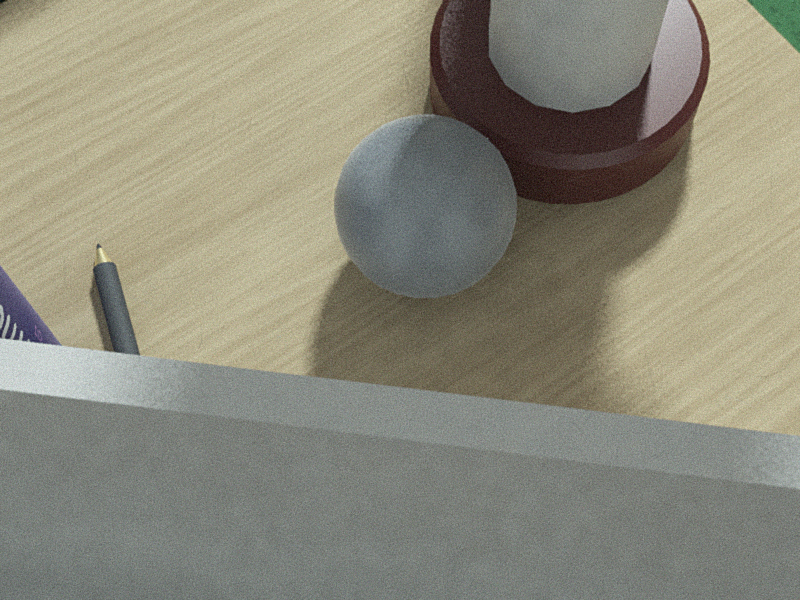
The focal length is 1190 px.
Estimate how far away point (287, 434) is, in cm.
21.3
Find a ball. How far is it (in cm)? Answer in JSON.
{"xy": [425, 206], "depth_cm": 40.2}
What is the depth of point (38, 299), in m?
0.461
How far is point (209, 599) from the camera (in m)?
0.403
